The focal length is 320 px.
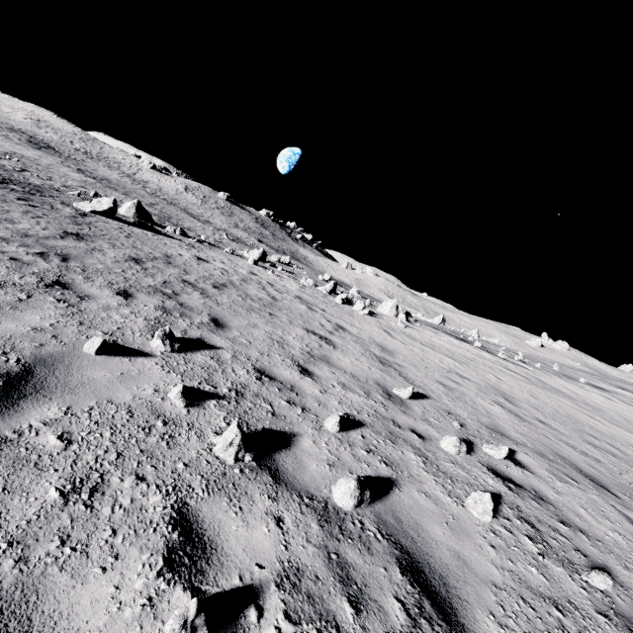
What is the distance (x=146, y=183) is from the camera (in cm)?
7069

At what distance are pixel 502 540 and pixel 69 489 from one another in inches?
167

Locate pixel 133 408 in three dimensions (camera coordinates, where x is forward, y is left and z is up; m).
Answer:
(3.34, 1.93, -0.98)

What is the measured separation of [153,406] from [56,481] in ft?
3.97

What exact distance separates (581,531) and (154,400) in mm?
5837

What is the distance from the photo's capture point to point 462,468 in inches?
188

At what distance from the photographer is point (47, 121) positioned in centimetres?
7844

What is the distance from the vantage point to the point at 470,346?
18.2 metres

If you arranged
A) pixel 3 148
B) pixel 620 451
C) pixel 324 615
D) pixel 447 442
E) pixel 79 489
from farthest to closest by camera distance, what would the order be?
pixel 3 148, pixel 620 451, pixel 447 442, pixel 79 489, pixel 324 615

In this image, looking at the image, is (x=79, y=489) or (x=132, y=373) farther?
(x=132, y=373)

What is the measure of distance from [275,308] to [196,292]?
2755mm

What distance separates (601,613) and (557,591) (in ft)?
1.38

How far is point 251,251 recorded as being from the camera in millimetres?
35219

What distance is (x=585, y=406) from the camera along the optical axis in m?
12.6

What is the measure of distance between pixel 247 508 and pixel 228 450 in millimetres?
614

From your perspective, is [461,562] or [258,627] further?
[461,562]

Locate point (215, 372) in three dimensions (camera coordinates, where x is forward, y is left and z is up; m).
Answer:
(4.80, 1.54, -0.85)

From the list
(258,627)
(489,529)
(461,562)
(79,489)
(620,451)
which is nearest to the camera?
(258,627)

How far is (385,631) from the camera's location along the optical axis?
215cm

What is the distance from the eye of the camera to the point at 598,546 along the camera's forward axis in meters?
4.12

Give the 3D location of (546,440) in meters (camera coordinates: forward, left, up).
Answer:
(7.52, -5.46, -2.95)

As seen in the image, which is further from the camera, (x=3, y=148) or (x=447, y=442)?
(x=3, y=148)

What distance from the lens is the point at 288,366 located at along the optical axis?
6168 millimetres
